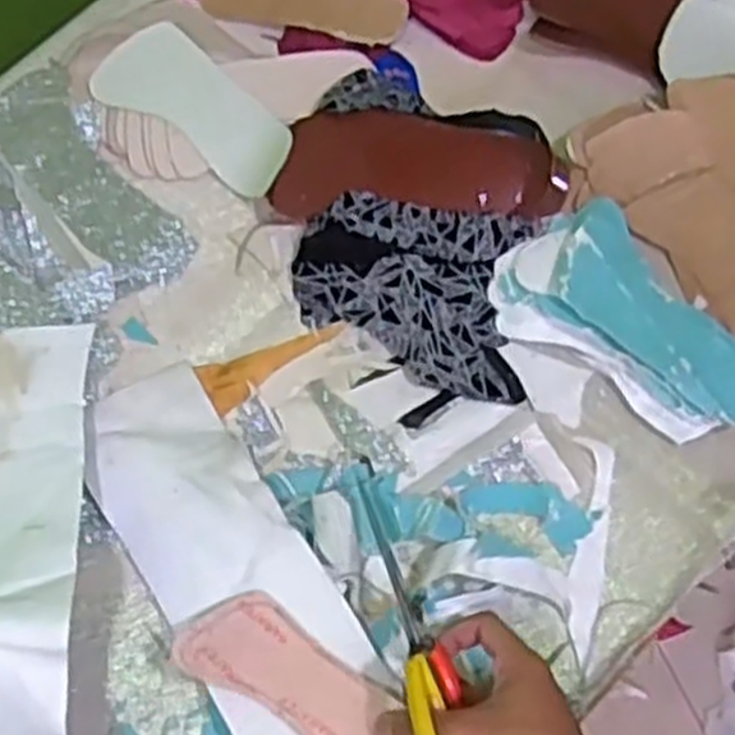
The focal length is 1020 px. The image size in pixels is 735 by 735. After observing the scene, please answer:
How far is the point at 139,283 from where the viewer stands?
2.310 feet

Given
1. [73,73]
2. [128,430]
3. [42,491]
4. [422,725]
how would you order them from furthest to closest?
1. [73,73]
2. [128,430]
3. [42,491]
4. [422,725]

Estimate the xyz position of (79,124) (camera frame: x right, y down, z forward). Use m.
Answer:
(-0.207, -0.175, 0.729)

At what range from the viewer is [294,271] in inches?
27.96

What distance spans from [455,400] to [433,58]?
271 mm

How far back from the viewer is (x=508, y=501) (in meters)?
0.67

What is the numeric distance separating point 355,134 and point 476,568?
0.994 ft

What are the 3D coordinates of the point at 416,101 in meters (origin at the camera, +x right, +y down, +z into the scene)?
(0.035, -0.194, 0.755)

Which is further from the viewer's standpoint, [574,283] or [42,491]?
[574,283]

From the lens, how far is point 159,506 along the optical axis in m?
0.64

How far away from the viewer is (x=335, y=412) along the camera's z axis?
2.232 feet

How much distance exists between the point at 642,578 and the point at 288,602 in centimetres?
23.0

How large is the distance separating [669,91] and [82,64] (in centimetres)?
42.2

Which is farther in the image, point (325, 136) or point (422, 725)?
point (325, 136)

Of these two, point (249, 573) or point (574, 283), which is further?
point (574, 283)

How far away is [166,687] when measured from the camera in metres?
0.62

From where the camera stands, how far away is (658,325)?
0.68 m

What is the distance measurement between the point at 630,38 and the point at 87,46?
40.1 cm

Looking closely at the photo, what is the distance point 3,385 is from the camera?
64.0 centimetres

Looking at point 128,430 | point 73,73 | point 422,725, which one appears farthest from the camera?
point 73,73

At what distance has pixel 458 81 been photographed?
30.79 inches

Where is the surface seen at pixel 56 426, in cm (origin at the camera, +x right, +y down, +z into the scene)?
(-19.6, 3.7, 63.1)

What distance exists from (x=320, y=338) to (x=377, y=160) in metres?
0.13
